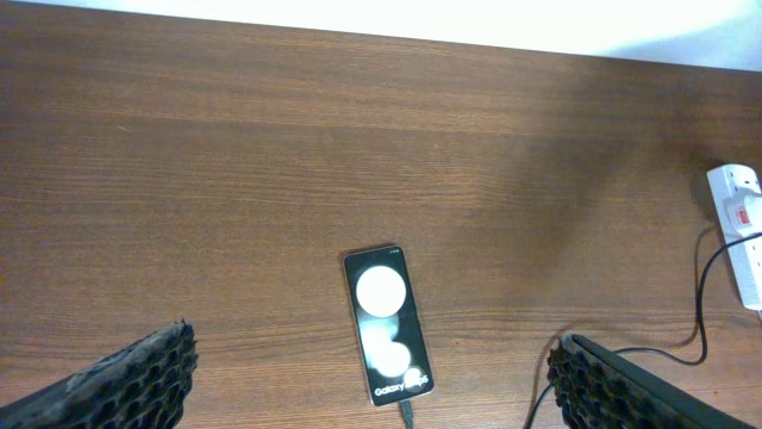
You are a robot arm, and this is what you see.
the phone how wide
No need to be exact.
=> about 3 inches
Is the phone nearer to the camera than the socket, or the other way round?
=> the phone
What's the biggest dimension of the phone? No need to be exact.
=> about 7 inches
